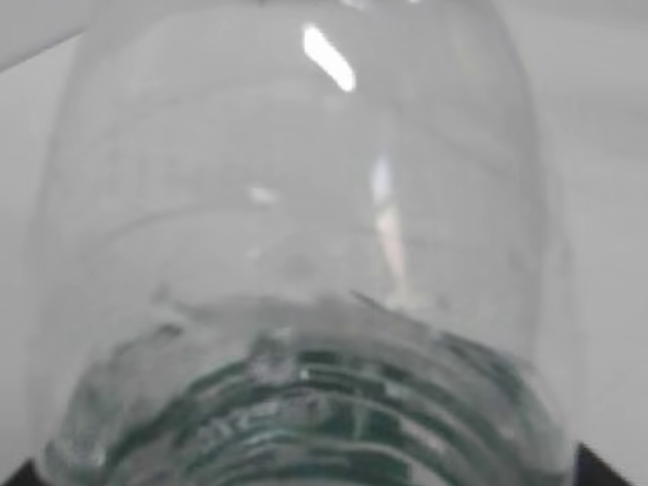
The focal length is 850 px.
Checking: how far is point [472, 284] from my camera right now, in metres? 0.288 m.
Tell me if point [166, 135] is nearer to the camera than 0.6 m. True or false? True.
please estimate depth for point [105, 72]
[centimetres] 43.0 cm.
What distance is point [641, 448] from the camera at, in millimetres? 224 mm.
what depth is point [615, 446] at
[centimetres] 22.4 cm.
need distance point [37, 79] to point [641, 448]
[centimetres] 35.5 cm.
